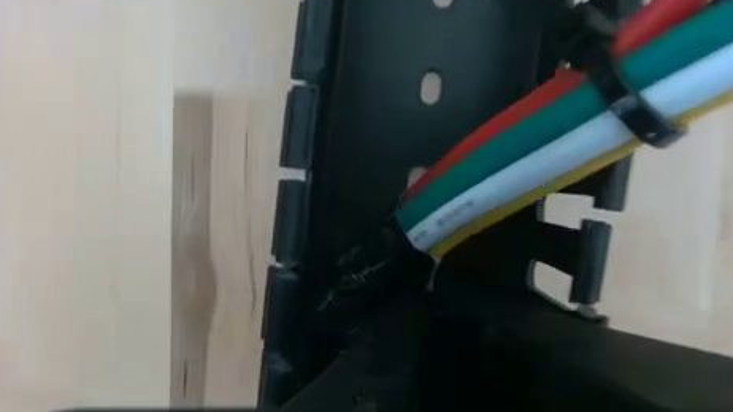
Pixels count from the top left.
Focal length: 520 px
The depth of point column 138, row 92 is 10.6 centimetres.
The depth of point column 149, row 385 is 11.2 centimetres.
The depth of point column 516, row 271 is 9.9 centimetres.
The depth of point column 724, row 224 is 10.4 centimetres.
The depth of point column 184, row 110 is 10.6 centimetres.
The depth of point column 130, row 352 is 11.1 centimetres.
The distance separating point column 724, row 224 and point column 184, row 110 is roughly 11.3 centimetres.
